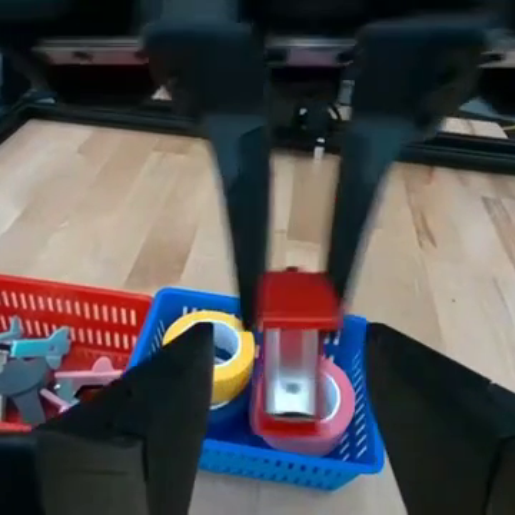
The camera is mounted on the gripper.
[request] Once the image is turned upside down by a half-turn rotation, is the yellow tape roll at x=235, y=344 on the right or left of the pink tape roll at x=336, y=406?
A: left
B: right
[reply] B: right
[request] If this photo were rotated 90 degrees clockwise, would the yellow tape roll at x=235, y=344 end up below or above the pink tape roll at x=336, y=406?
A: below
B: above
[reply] B: above
